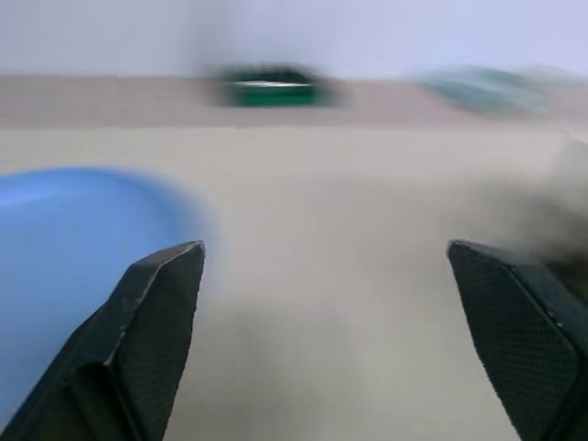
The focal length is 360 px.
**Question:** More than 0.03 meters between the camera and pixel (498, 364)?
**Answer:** Yes

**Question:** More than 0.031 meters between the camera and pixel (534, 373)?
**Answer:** Yes

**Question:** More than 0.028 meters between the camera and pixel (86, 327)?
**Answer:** Yes

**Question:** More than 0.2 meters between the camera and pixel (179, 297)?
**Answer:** No

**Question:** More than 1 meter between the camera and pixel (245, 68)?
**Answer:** No

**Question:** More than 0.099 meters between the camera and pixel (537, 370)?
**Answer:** No

